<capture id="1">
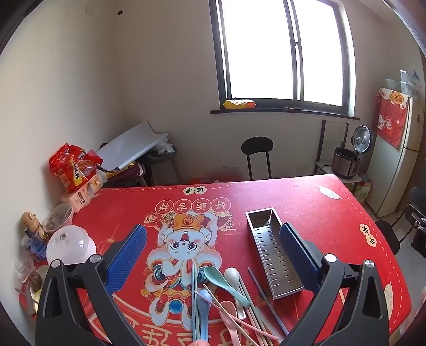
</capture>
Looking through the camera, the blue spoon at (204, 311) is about 274 millimeters away.
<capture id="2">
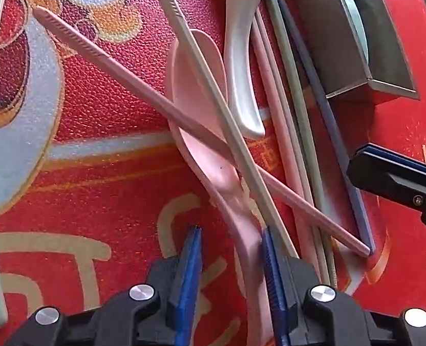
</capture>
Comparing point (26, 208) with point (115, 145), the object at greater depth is point (115, 145).
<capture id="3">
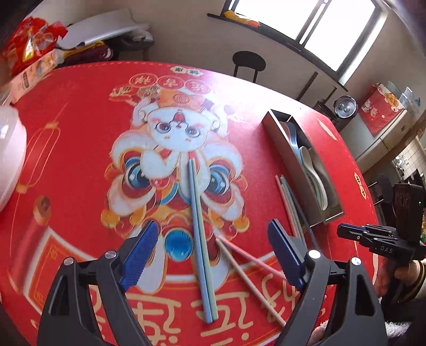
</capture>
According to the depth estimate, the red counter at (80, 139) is 206 millimeters from the camera.
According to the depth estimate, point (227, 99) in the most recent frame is 385 millimeters from the camera.
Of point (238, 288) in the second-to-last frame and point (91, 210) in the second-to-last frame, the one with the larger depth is point (238, 288) in the second-to-last frame.
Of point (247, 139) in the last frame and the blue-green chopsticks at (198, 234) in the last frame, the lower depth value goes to the blue-green chopsticks at (198, 234) in the last frame.
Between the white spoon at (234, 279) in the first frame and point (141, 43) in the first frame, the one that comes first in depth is the white spoon at (234, 279) in the first frame.
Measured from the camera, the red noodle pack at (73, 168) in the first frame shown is 570 millimeters away.
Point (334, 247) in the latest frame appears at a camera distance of 245 millimeters.
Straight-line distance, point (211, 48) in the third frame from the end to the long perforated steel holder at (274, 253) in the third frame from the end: 1347 millimeters.
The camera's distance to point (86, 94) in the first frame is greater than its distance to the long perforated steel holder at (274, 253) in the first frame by 351 millimeters.
